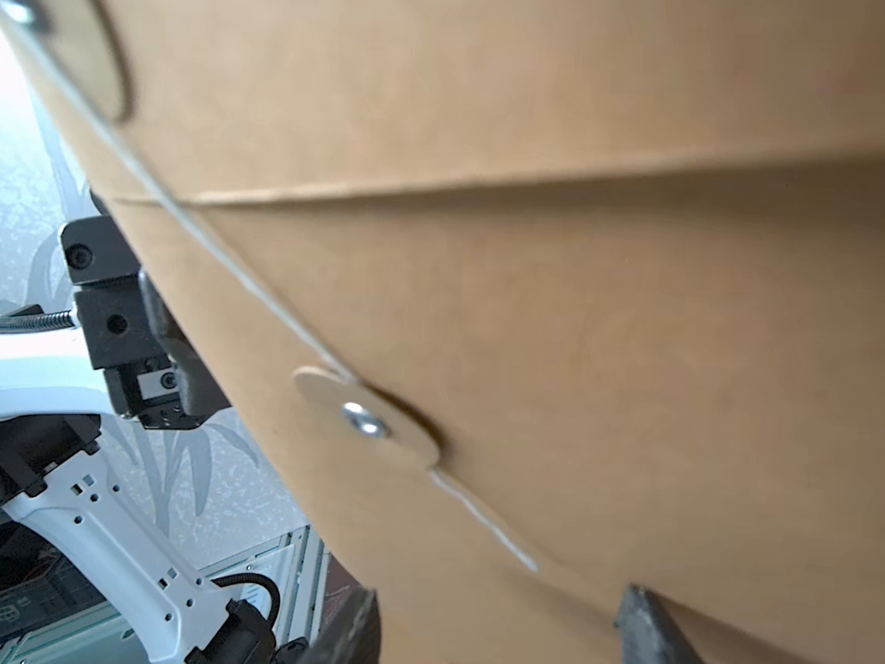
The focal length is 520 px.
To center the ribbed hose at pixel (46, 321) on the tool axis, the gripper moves 303mm left and 72mm down.
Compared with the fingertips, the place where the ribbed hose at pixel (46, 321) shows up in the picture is higher.
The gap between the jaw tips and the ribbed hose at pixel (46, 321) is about 395mm.
